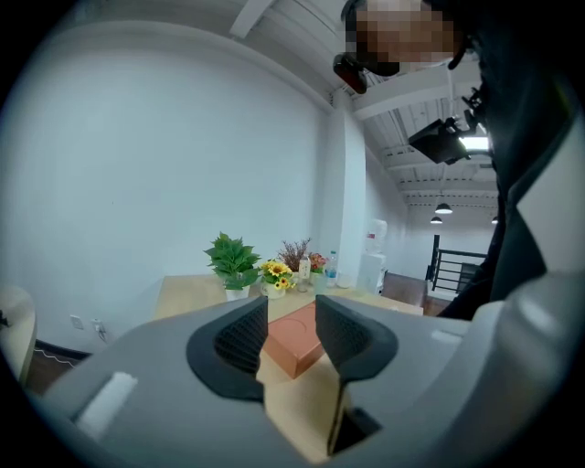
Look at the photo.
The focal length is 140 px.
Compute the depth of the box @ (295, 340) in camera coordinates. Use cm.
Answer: 30
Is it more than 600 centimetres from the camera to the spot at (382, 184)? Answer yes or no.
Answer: no
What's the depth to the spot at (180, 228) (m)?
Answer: 0.70
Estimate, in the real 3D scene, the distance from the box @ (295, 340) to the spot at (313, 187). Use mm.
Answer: 1234
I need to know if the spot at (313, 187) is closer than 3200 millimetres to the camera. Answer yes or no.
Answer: yes
